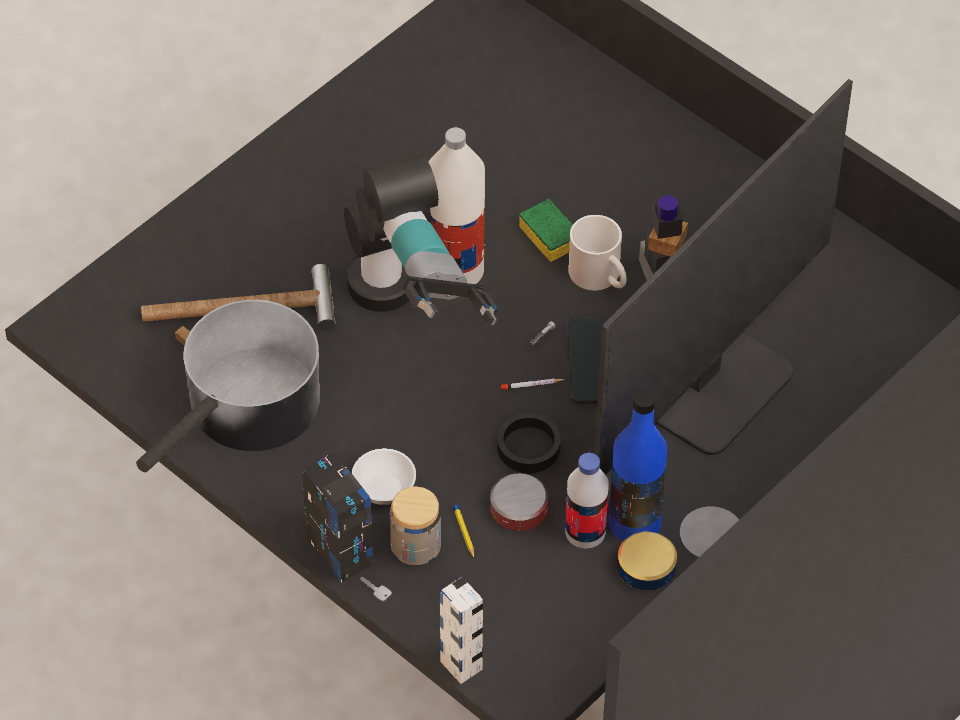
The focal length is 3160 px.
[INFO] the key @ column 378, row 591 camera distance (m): 4.54
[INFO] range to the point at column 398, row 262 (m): 4.82
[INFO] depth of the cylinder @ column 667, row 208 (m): 4.75
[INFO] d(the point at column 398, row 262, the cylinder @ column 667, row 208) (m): 0.42
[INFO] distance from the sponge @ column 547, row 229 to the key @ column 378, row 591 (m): 0.70
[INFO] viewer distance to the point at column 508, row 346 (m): 4.82
